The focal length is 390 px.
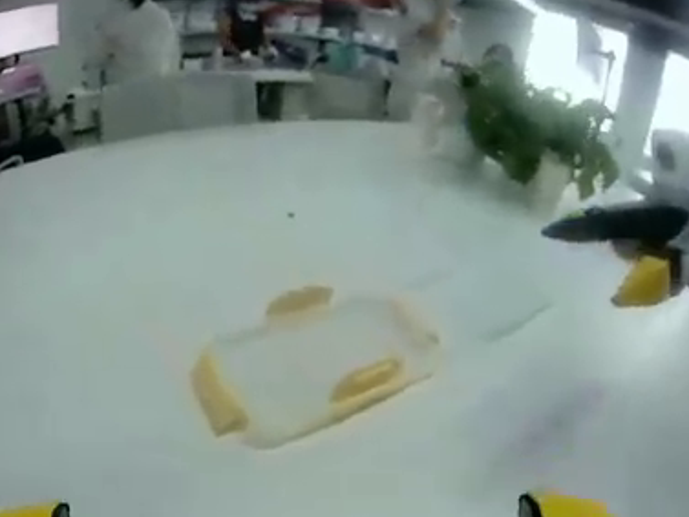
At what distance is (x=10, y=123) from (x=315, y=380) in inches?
131.70

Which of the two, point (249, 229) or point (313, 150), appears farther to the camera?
point (313, 150)

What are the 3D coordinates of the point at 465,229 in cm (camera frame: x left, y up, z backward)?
(-18.5, 4.9, -57.7)

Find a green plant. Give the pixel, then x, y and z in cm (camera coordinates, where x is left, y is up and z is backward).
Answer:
(532, 123), at (-37.3, 27.8, -67.1)

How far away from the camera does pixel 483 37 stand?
203.63 inches

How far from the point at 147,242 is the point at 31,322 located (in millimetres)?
176

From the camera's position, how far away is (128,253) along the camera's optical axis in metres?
0.40

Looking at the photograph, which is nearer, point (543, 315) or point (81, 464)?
point (81, 464)

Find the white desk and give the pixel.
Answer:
(158,214)

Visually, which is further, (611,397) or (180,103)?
(180,103)

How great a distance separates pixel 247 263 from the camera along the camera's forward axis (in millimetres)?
408

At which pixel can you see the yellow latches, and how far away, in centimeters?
(364, 379), 25.3 centimeters

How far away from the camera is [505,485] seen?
0.725ft

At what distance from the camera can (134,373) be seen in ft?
0.84

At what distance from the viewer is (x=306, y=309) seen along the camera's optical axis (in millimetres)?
352

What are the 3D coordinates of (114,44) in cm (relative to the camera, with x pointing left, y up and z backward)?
(120.5, 127.2, -165.0)

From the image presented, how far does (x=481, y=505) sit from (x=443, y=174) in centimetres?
71.8

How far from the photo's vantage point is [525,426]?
26.9cm

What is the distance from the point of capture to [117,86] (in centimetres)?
80.9

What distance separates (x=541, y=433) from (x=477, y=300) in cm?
17.7

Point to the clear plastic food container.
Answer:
(313,364)
